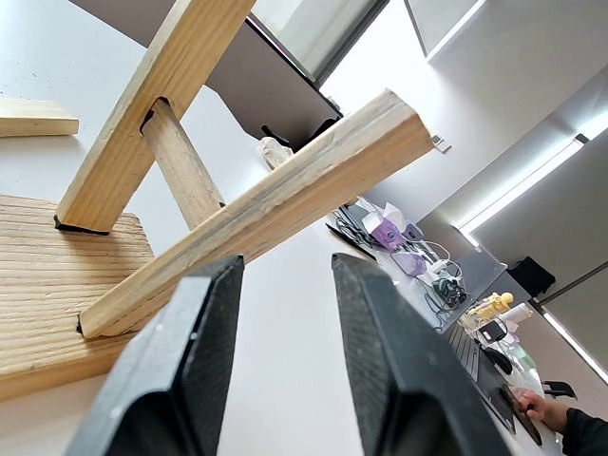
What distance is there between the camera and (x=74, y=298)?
18.1 cm

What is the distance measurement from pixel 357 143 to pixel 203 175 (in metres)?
0.10

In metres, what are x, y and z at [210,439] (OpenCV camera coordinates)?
(-0.022, 0.048, 0.072)

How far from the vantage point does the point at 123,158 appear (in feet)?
0.67

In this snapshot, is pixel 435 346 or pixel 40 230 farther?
pixel 40 230

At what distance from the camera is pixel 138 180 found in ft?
0.72

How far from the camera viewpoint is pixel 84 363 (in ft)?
0.55

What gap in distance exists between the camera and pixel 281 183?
0.12 metres

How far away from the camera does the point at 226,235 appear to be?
128 mm

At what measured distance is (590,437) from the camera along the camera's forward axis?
70.9 cm

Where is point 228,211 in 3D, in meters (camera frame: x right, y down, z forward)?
(-0.031, -0.015, 0.129)

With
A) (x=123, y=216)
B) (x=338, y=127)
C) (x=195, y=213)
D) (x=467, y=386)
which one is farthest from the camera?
(x=123, y=216)

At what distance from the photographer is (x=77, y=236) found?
0.21 m

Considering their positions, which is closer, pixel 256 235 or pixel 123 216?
pixel 256 235

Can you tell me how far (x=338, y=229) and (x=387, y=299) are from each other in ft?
2.26

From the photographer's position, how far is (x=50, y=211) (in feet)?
0.69

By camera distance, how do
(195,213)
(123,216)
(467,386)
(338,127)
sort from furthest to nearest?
(123,216), (195,213), (338,127), (467,386)

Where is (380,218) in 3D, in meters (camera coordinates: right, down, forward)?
(0.266, -0.081, 0.925)

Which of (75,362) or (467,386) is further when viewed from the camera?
(75,362)

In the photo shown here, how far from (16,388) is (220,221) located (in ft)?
0.46

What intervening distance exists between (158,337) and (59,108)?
1.206 feet

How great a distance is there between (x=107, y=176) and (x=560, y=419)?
1166mm

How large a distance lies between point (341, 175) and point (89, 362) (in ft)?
0.58
